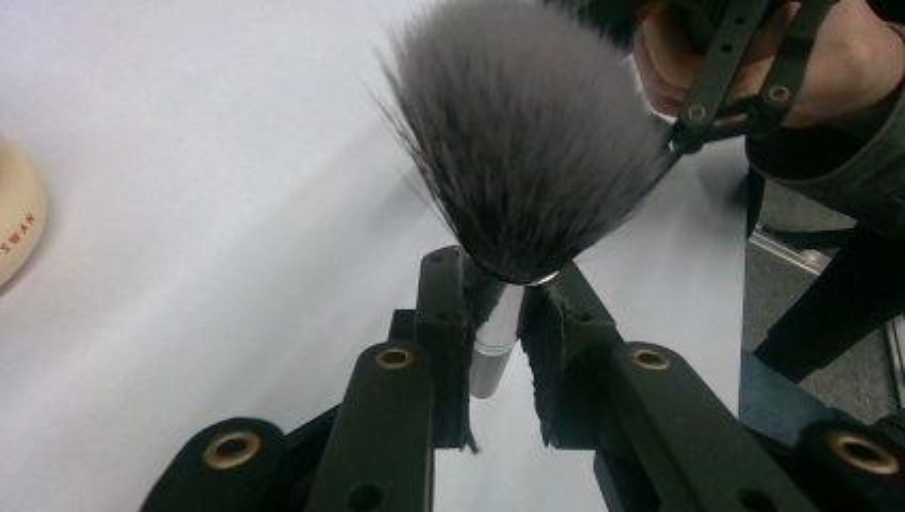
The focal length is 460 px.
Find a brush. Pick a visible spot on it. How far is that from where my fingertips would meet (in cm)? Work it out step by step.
Where the fingertips would meet: pixel (494, 282), depth: about 11.2 cm
Brush: pixel (532, 139), depth: about 6.8 cm
Forward = object depth - fingertip depth = 6.8 - 11.2 = -4.4 cm
Right of the fingertips: about 0.1 cm
Down from the fingertips: about -2.4 cm
Straight-line distance = sqrt(forward^2 + right^2 + down^2) = sqrt((-4.4)^2 + 0.1^2 + (-2.4)^2) = 5.0 cm
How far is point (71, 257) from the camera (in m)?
0.18
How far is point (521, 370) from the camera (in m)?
0.20
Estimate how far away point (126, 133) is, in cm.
22.9
